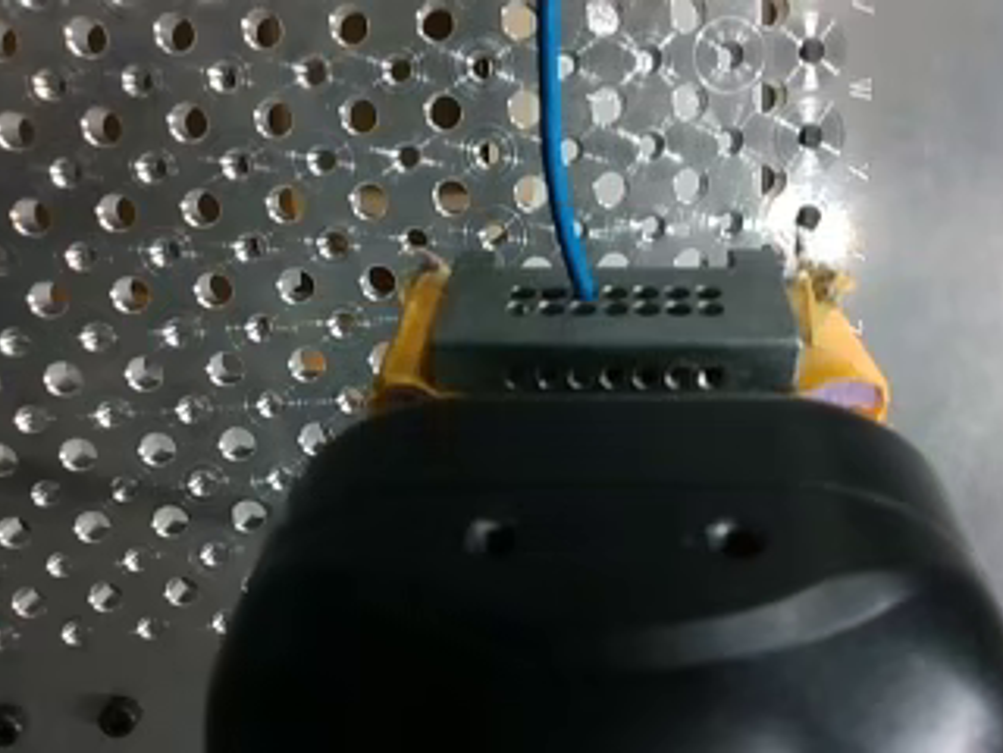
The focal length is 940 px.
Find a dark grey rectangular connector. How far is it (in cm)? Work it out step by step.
Location: (684, 331)
Edge pixels: (437, 321), (794, 321)
Apparent span = 794 − 437 = 357 px
Physical span ≈ 4.1 cm
Depth = focal length × physical span ÷ apparent span = 940 × 4.1 ÷ 357 = 10.8 cm
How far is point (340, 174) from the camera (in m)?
0.229
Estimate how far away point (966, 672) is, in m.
0.067
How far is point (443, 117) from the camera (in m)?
0.229
